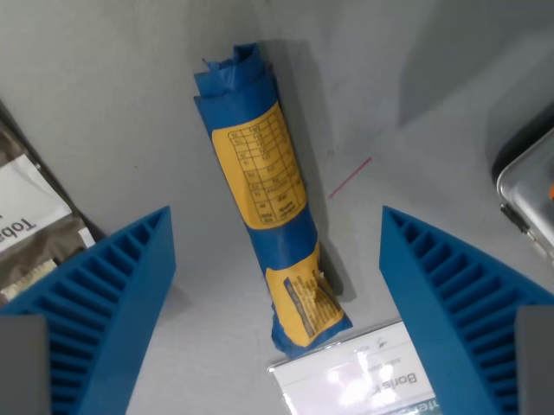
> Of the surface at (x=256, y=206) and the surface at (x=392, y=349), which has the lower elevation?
surface at (x=392, y=349)
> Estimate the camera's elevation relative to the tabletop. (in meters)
0.244
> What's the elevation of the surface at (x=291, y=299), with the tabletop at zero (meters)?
0.031
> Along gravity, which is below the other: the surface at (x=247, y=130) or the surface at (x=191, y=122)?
surface at (x=191, y=122)
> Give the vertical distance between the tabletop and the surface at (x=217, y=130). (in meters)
0.025
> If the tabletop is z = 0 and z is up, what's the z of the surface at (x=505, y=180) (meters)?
0.017
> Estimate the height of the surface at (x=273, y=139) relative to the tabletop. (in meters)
0.030
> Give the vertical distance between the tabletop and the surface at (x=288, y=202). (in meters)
0.031
